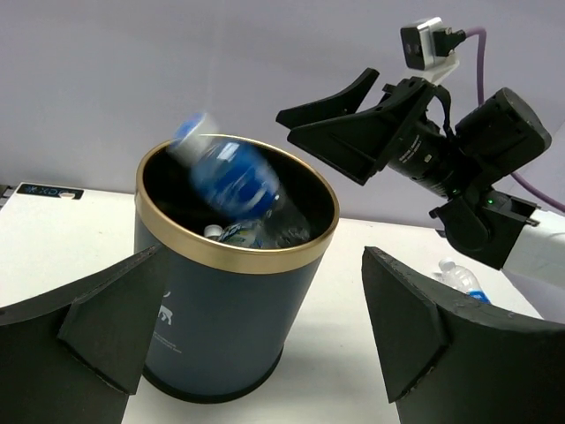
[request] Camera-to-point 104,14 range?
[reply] 53.1 cm.
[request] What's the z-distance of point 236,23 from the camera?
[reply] 56.8 cm.
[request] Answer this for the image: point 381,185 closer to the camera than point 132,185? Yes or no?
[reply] No.
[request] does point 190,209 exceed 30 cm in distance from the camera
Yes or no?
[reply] Yes.
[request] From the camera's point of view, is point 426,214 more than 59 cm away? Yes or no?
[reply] Yes.
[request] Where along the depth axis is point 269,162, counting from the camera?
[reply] 47.1 cm.
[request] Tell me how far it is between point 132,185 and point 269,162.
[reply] 38.5 cm.
